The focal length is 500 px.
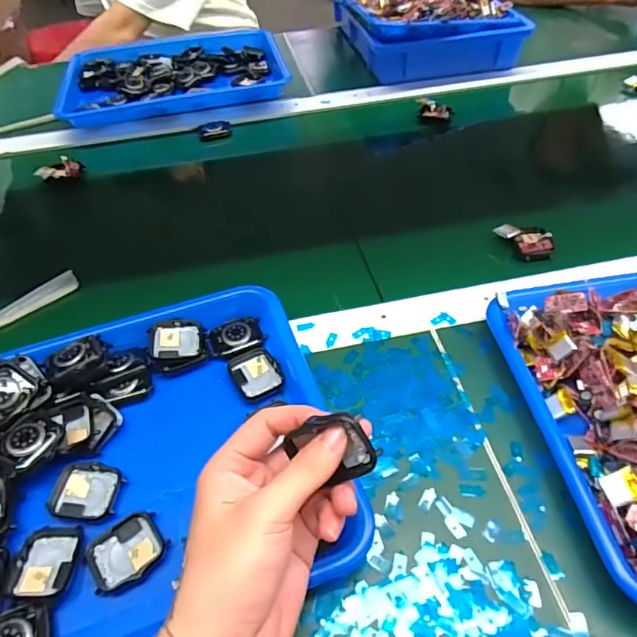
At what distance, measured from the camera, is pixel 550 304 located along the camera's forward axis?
0.401 metres

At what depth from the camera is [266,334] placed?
432mm

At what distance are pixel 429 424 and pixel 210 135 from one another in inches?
19.97

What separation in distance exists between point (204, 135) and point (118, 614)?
57.5 cm

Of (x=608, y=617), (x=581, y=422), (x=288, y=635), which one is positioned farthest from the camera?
(x=581, y=422)

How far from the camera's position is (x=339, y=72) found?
885 millimetres

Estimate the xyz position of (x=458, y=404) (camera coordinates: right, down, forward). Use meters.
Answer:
(0.109, 0.067, 0.390)

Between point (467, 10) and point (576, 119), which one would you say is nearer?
point (467, 10)

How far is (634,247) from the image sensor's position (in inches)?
52.91

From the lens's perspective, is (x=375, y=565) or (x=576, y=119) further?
(x=576, y=119)

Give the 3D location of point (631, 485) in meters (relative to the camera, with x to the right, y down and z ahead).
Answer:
(0.192, 0.103, 0.306)

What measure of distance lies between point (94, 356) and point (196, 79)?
1.710 ft

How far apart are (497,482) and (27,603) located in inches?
12.29

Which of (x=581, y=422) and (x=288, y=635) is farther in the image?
(x=581, y=422)

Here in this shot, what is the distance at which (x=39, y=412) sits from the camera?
36.5 cm

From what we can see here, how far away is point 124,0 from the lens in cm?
88.7

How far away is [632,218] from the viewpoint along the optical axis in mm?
1321

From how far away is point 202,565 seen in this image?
23.0 centimetres

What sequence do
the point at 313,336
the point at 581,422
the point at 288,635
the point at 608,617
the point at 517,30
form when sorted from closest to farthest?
the point at 288,635 < the point at 608,617 < the point at 581,422 < the point at 313,336 < the point at 517,30

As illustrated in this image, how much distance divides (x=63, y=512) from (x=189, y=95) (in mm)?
563

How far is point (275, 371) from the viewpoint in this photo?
40.9 centimetres

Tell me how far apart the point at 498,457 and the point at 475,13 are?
0.667 m

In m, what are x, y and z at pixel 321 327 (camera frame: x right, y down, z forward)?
(0.003, 0.008, 0.448)
